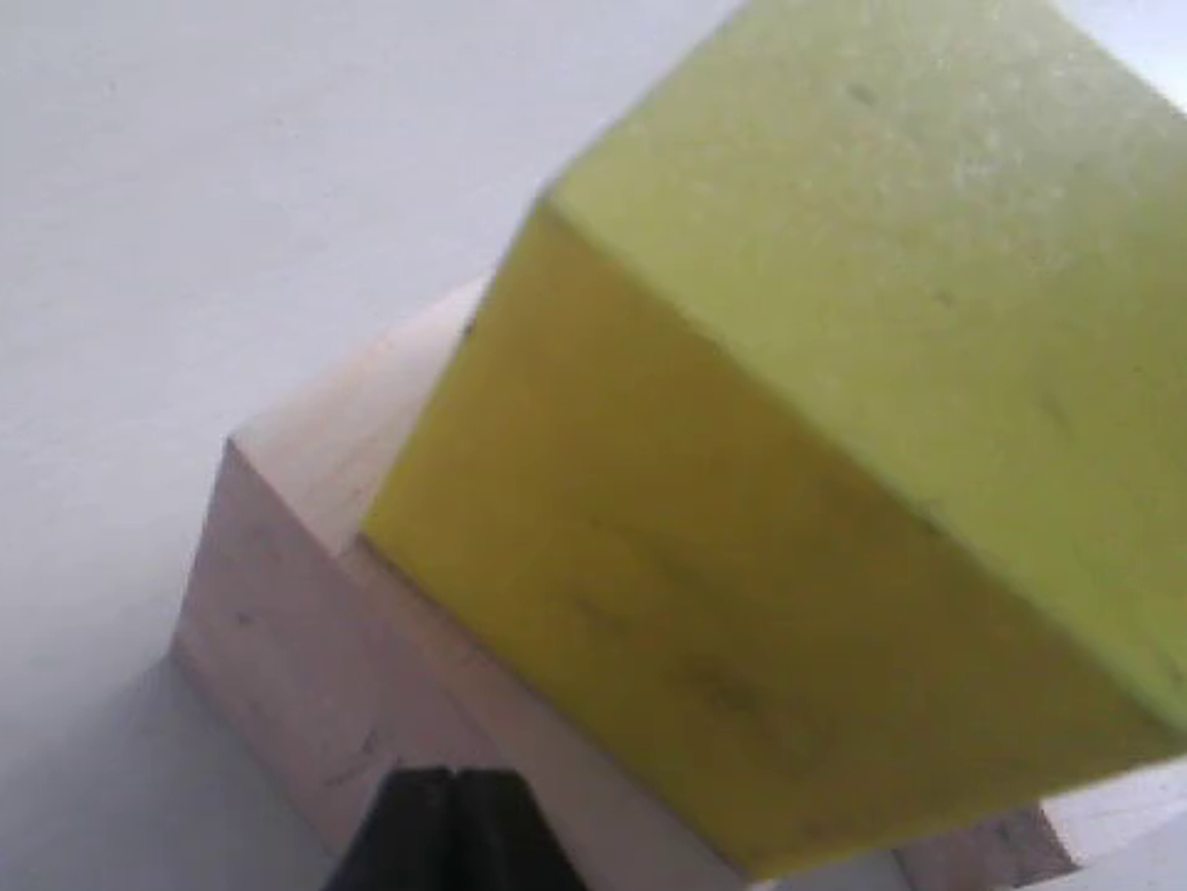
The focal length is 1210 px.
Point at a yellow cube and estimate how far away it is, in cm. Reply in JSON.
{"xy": [827, 455], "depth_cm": 8.5}
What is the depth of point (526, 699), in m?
0.13
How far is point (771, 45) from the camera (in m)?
0.10
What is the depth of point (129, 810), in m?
0.19
